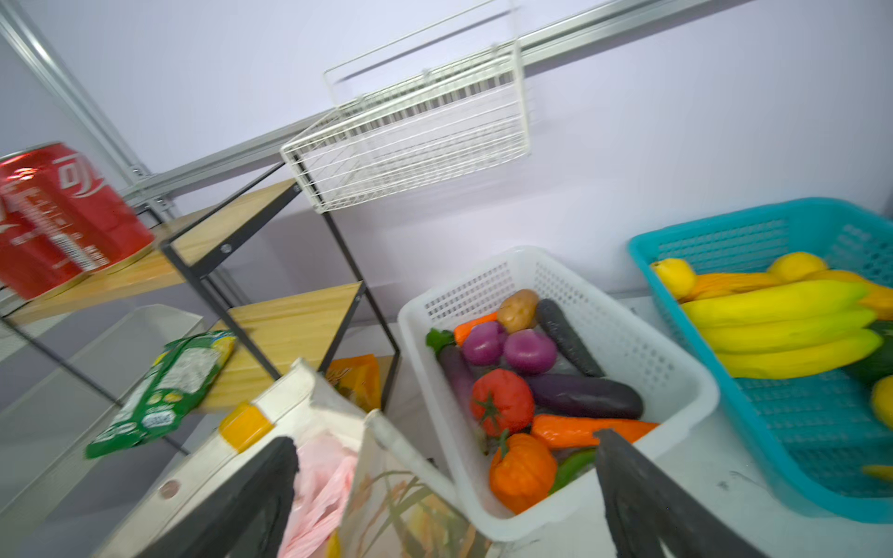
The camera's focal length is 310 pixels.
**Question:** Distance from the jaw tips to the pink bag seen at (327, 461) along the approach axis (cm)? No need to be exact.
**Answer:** 11

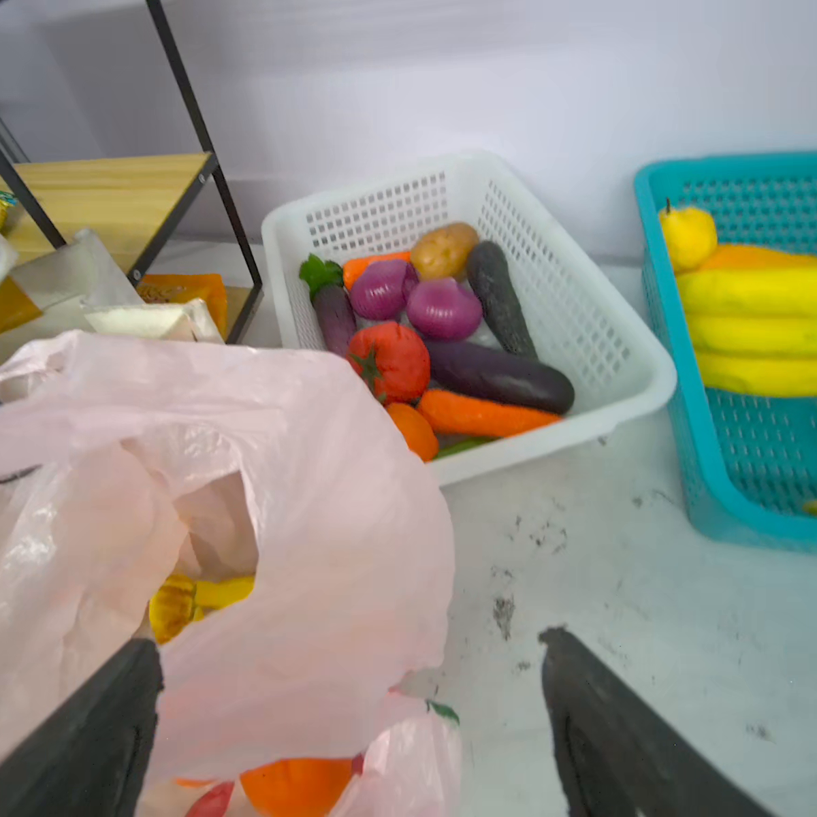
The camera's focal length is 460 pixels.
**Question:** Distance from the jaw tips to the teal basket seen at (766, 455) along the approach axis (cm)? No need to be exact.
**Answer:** 24

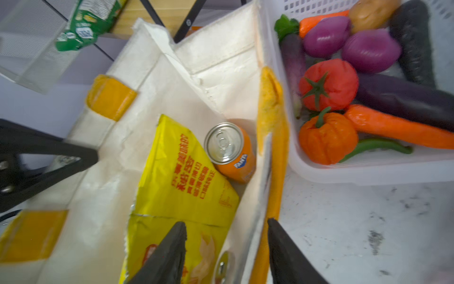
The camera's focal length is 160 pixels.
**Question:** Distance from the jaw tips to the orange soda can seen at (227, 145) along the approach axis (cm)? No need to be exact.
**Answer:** 12

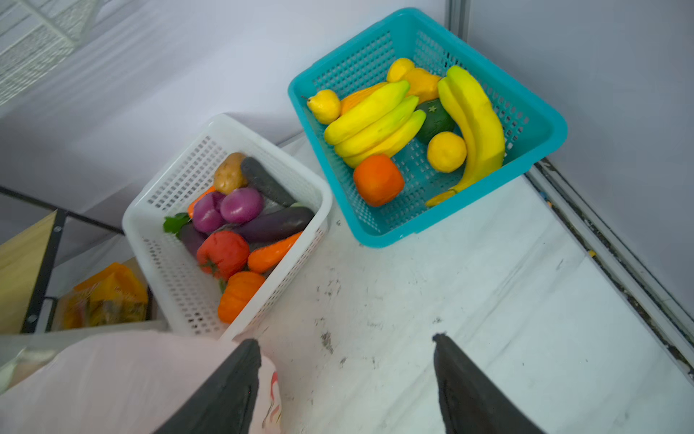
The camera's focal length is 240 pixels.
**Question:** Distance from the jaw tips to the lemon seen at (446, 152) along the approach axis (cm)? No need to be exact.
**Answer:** 29

